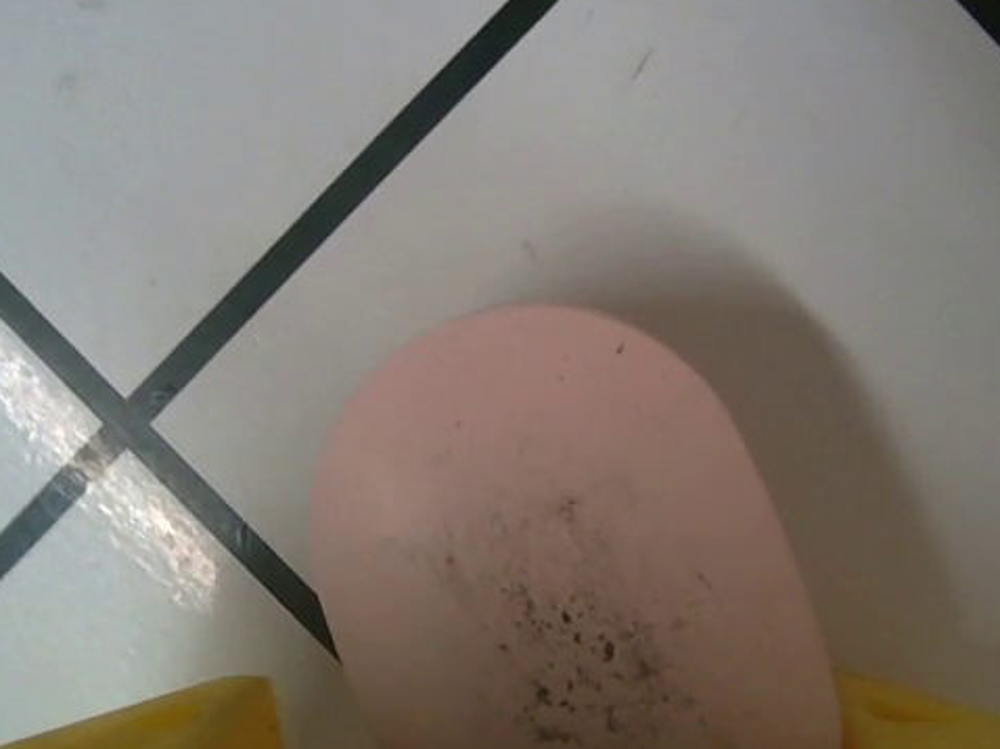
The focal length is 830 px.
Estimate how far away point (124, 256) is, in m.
0.095
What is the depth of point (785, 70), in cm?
8.8
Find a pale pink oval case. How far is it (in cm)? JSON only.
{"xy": [553, 530], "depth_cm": 7.3}
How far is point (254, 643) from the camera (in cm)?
9.8
